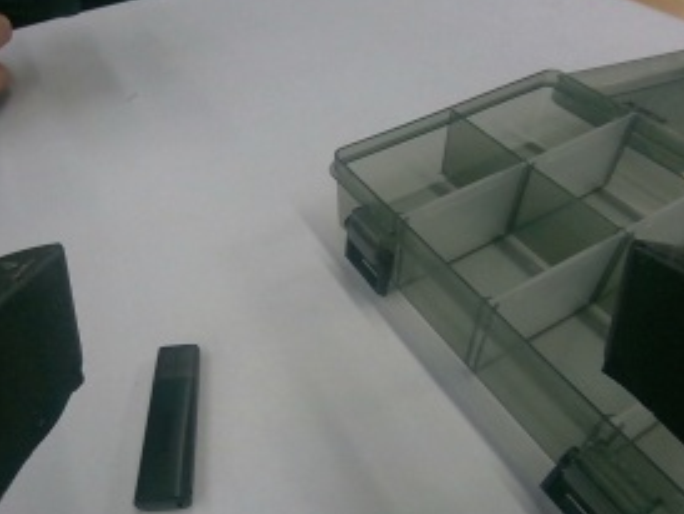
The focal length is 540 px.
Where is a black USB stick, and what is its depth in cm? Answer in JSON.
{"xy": [163, 485], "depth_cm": 17.3}
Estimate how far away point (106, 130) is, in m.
0.327
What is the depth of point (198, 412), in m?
0.199
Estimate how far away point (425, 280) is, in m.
0.196
